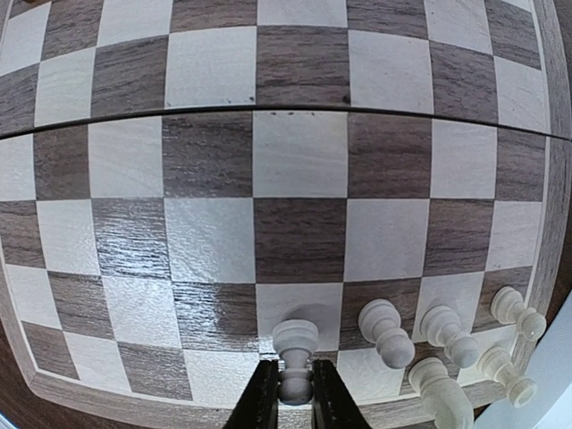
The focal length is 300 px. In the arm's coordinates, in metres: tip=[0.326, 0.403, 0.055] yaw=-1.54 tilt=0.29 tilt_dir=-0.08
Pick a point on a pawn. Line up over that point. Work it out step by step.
Pawn: pixel (378, 321)
Where the gripper would land: (295, 374)
Gap right in the picture ≈ 0.029 m
Gap up in the picture ≈ 0.015 m
Picture right, in the arm's axes = (cos(yaw), sin(yaw)) = (cos(-1.54), sin(-1.54)) = (0.031, -1.000)
Picture up, in the arm's axes = (-sin(yaw), cos(yaw)) = (1.000, 0.031)
Move = gap right · picture right + gap up · picture up = 0.029 · (0.031, -1.000) + 0.015 · (1.000, 0.031) = (0.016, -0.029) m
Target = tip + move = (0.326, 0.403) + (0.016, -0.029) = (0.342, 0.374) m
Distance to move = √(0.016² + (-0.029)²) = 0.033 m
Lined up before the move (within 0.02 m)? 0.033 ≥ 0.02, so no
